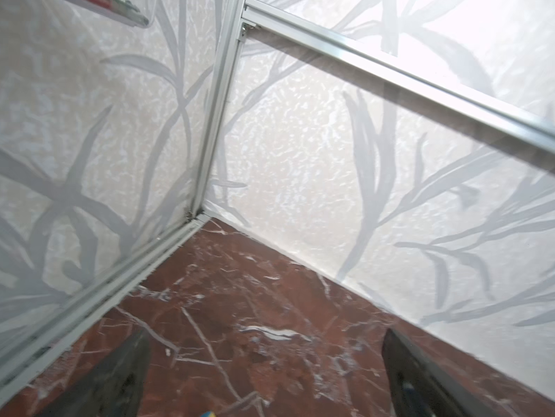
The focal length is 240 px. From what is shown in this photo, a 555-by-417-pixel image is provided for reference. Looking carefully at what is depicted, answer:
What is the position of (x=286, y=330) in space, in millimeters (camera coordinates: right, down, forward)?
(14, 188, 391)

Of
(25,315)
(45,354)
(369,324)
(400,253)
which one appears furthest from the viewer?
(400,253)

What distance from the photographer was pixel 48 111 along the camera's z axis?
0.737 ft

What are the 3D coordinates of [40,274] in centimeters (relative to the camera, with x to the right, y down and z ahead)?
(-30.3, 7.8, 28.4)

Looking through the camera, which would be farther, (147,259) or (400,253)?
(400,253)

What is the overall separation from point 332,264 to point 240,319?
276mm

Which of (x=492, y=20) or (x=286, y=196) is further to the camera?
(x=286, y=196)

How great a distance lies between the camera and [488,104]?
370 millimetres

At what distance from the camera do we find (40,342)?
27.5 centimetres

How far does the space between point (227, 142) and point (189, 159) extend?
91 millimetres

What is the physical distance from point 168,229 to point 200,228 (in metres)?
0.092

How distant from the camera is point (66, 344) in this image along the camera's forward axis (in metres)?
0.259

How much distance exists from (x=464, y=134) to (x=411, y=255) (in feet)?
0.766

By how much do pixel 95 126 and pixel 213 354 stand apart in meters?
0.312

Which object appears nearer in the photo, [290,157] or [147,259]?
[147,259]

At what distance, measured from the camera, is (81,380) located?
0.065 metres

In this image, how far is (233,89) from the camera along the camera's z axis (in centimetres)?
48.3

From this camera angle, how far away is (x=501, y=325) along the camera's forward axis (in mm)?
516

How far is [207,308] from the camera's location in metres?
0.365

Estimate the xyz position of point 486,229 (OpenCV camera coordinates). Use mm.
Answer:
(388, 36, 462)

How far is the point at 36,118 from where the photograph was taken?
21.7cm

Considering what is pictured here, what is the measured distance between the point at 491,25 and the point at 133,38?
497mm

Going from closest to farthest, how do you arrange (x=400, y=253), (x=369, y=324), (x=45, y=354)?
(x=45, y=354), (x=369, y=324), (x=400, y=253)
